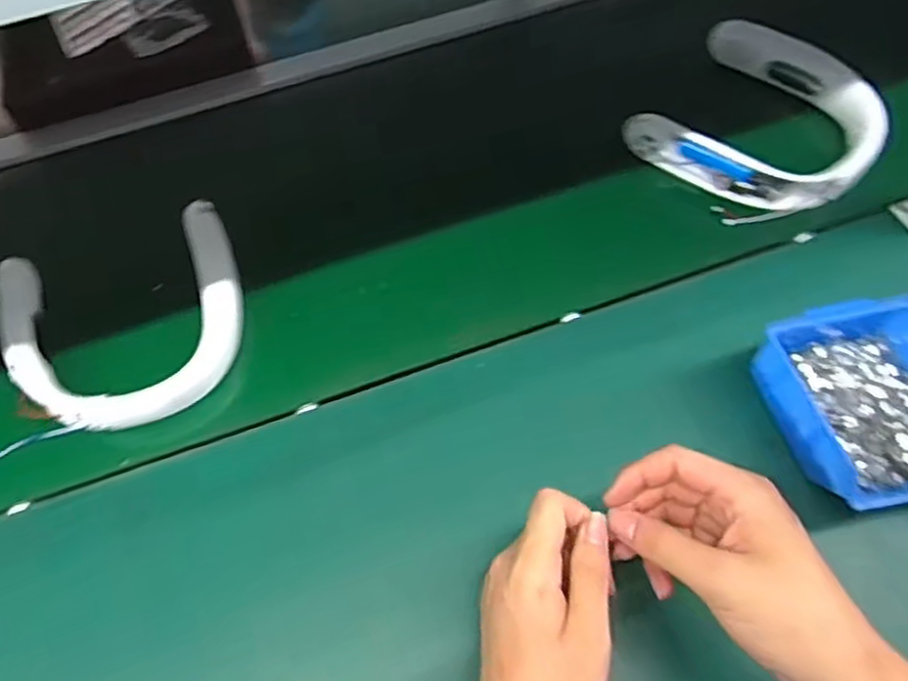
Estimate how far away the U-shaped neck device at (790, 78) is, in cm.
69.2
